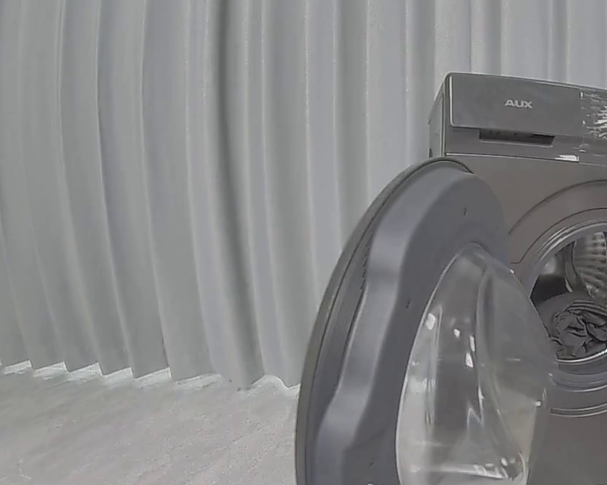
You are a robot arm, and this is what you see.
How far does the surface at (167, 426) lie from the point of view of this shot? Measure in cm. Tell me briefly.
The depth of the surface at (167, 426) is 108.0 cm.
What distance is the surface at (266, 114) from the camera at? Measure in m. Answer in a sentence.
The surface at (266, 114) lies at roughly 1.094 m from the camera.
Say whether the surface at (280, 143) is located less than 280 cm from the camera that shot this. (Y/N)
Y
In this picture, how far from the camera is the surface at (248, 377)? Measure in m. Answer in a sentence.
The range from the camera to the surface at (248, 377) is 1.260 m.
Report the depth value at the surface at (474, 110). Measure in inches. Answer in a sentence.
The surface at (474, 110) appears at a camera distance of 20.5 in.
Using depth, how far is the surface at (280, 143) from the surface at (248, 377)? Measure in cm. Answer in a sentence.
In the real scene, the surface at (280, 143) and the surface at (248, 377) are separated by 76.0 cm, point to point.
